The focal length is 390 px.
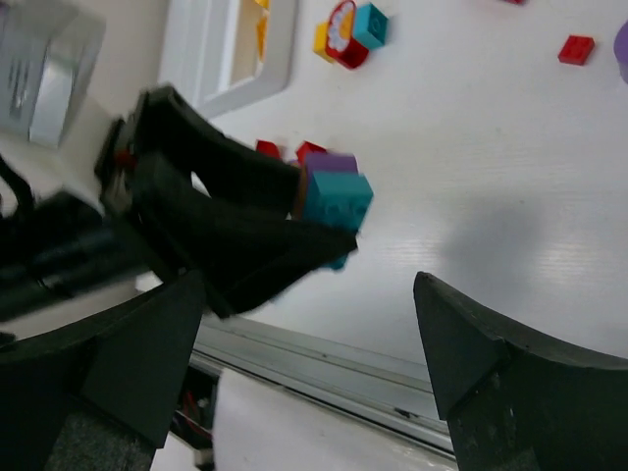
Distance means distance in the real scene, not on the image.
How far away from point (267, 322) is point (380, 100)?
0.285 meters

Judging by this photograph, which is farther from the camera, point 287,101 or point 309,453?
point 287,101

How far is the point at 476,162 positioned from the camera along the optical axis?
0.314 m

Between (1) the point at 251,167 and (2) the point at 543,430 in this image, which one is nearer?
(2) the point at 543,430

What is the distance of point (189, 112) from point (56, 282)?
11.1 centimetres

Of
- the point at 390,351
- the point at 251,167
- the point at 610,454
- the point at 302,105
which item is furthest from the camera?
the point at 302,105

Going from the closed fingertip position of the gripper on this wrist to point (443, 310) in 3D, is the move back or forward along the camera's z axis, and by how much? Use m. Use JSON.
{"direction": "back", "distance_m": 0.035}

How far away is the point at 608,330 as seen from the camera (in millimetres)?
240

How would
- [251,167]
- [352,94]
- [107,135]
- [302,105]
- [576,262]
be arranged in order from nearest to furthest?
[107,135], [251,167], [576,262], [352,94], [302,105]

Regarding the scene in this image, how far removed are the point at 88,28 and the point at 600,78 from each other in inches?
11.95

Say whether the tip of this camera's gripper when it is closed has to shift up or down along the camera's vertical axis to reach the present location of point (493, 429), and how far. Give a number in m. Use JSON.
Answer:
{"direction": "down", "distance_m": 0.023}

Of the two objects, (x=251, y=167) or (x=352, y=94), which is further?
(x=352, y=94)

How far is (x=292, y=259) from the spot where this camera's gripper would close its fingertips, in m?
0.061

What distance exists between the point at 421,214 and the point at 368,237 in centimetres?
6.0

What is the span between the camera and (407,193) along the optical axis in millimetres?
356

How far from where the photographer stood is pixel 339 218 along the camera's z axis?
212 millimetres

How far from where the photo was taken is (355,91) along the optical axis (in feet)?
1.374

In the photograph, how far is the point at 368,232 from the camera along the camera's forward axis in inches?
14.96

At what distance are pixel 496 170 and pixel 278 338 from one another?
0.990ft

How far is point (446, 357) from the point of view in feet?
0.362

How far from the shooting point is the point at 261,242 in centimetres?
19.1

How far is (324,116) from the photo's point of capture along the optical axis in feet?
1.469

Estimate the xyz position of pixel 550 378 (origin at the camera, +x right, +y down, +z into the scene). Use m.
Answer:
(0.036, 0.023, 0.060)

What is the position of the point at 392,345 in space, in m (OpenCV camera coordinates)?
(0.062, 0.101, 0.345)

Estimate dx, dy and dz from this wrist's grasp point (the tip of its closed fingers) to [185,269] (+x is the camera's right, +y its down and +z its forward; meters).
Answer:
(-0.059, -0.002, 0.032)

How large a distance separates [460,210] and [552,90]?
0.359ft

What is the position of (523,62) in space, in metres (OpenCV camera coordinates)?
(0.157, -0.134, 0.299)
